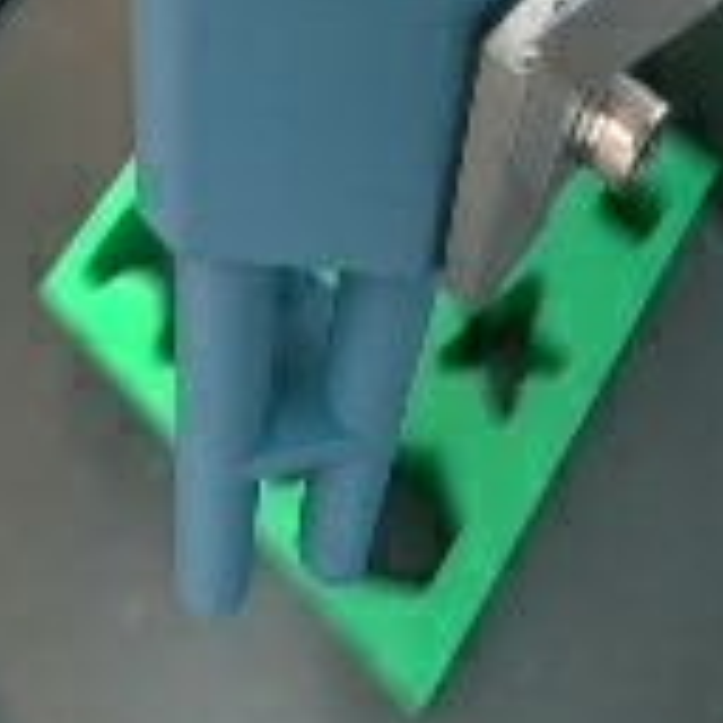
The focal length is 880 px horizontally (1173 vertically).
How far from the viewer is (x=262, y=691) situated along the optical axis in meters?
0.422

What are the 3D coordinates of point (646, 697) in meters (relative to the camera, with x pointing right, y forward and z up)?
(0.127, 0.418, -0.112)

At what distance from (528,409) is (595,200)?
8.5 cm

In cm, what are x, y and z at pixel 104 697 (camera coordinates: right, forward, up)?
(-12.3, 42.3, -12.0)

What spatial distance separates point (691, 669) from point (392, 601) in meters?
0.144

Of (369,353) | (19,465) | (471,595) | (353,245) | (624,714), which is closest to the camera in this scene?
(353,245)

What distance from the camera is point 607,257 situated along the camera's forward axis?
1.364 feet

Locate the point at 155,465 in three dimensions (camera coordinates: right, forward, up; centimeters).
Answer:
(-10.6, 44.8, -4.0)

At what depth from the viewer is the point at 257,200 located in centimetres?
13.9

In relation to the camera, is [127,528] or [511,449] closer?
[511,449]

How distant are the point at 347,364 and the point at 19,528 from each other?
317 mm

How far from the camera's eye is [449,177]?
136mm

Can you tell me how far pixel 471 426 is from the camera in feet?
1.306

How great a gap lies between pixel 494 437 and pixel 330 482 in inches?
7.87

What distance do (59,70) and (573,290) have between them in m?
0.311

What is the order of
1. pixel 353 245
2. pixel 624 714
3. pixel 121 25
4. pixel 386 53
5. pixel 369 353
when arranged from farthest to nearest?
pixel 121 25, pixel 624 714, pixel 369 353, pixel 353 245, pixel 386 53

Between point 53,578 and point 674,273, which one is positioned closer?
point 53,578

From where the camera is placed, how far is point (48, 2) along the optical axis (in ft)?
1.699

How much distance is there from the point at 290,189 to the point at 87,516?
34.1 centimetres

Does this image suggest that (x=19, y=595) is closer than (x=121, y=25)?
Yes

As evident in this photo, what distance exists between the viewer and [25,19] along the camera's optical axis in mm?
515

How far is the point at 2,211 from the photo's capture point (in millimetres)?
485

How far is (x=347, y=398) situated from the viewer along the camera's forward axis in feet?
0.618
